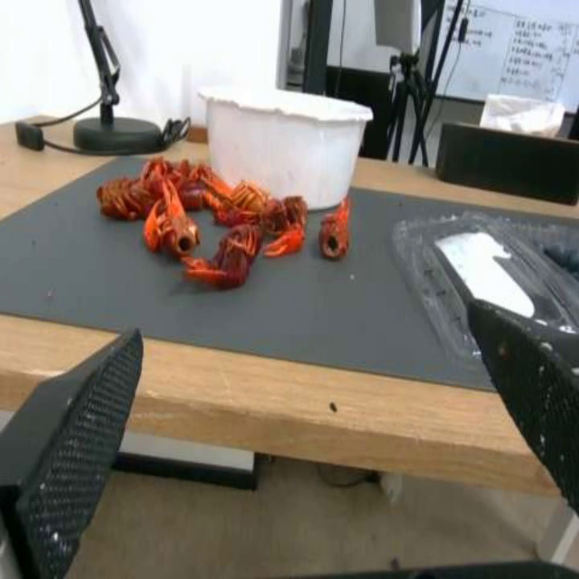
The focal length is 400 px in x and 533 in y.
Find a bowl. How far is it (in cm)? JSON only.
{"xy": [289, 141], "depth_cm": 43.5}
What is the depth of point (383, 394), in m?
0.23
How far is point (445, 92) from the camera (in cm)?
252.2
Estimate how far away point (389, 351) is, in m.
0.27
